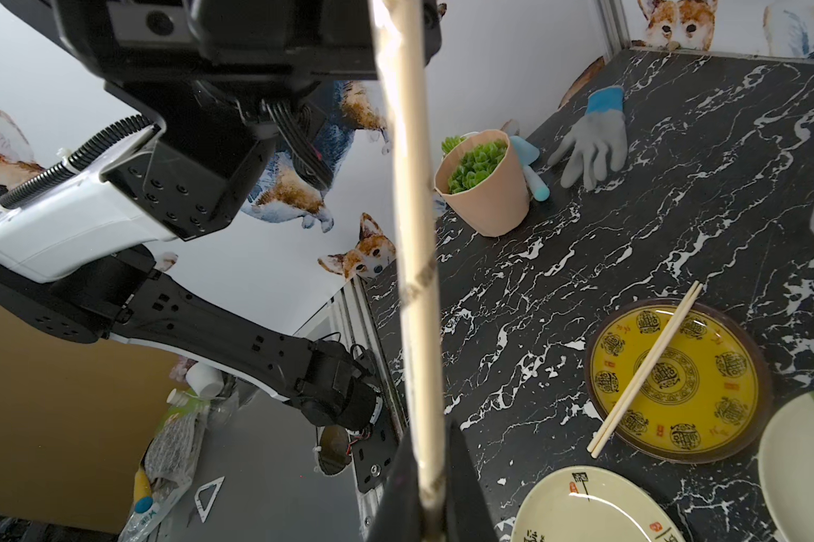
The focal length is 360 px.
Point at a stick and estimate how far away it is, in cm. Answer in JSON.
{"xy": [687, 302], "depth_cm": 36.2}
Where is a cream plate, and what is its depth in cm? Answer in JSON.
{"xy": [585, 512], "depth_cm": 32.7}
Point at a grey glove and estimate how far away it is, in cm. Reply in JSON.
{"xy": [595, 134], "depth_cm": 58.8}
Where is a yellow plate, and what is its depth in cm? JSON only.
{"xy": [698, 412], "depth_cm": 32.3}
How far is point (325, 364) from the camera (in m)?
0.47
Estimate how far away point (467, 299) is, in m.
0.57
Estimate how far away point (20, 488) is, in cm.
79.7
